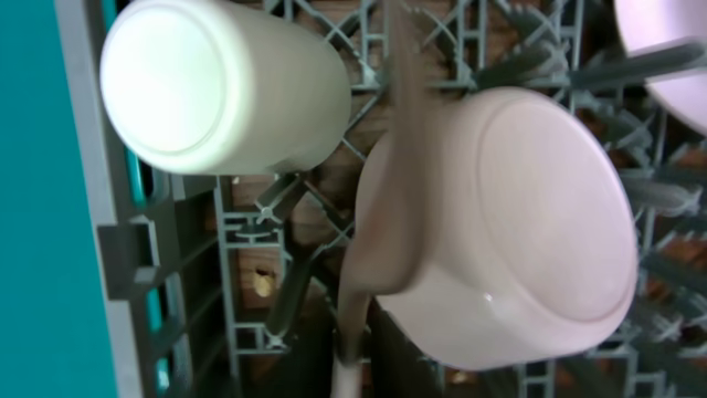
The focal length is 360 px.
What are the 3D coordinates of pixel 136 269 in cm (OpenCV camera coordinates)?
(-8.5, 2.9, 14.1)

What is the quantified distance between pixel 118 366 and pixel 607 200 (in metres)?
0.20

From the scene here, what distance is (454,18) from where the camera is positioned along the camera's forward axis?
19.0 cm

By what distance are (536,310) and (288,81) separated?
10.7 centimetres

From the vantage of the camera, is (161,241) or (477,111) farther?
(161,241)

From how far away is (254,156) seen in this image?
0.12 metres

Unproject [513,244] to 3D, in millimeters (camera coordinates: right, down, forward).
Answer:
(50, 14, 109)

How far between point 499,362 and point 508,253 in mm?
43

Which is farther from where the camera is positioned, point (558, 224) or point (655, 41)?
point (655, 41)

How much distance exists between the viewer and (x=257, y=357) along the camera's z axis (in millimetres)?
237

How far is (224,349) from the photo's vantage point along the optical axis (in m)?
0.22

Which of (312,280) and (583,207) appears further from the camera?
(312,280)

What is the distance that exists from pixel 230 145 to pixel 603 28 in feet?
0.67

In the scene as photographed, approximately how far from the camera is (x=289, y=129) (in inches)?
5.16

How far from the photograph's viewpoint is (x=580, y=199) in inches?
5.10

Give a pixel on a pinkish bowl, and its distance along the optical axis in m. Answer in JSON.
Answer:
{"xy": [519, 221], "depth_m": 0.113}

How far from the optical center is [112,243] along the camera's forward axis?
130 mm

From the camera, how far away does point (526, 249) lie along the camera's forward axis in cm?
11.1
